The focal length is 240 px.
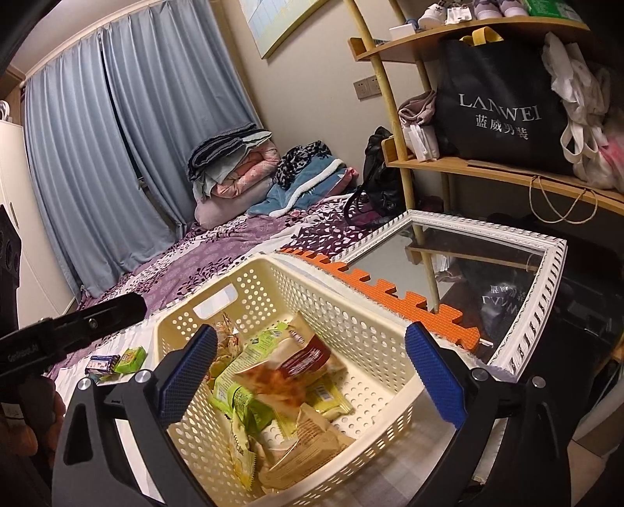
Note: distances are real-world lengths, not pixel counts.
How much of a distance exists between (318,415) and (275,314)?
7.97 inches

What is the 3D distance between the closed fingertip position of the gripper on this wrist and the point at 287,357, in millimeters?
103

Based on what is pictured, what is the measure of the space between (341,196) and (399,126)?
59.1 centimetres

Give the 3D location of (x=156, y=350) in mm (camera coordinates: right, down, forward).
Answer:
(-178, 107, 219)

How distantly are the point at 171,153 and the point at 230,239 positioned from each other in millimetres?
934

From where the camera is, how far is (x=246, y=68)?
1.422m

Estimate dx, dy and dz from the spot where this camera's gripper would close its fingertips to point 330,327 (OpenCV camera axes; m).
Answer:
(0.018, 0.037, 0.112)

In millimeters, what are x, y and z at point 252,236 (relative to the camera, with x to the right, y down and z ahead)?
(-261, -89, 1033)

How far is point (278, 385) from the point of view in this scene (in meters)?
0.199

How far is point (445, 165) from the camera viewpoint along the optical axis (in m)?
0.464

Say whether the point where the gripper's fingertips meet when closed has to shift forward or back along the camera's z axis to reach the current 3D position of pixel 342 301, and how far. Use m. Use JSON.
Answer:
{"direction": "forward", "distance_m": 0.070}

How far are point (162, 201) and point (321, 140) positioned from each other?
1.100 metres

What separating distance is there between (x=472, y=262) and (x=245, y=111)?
1.807 metres

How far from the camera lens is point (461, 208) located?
74.7cm

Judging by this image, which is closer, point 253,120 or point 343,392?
point 343,392

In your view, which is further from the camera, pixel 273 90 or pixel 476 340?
pixel 273 90

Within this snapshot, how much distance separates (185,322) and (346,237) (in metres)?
0.578

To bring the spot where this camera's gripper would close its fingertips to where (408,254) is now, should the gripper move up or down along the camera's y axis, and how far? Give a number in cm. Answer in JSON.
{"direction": "up", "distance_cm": 4.2}

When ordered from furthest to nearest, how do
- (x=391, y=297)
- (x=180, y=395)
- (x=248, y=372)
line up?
(x=391, y=297), (x=248, y=372), (x=180, y=395)

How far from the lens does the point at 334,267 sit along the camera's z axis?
45.0 centimetres

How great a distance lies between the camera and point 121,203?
1.207m

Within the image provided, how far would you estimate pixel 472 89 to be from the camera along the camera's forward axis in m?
0.294

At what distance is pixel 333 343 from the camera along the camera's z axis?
0.257m

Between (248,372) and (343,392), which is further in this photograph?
(343,392)

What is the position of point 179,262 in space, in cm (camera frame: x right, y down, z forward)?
(-68.6, 2.6, 112.1)

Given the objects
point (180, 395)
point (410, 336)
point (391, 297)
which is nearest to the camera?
point (180, 395)

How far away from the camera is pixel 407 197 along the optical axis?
0.617m
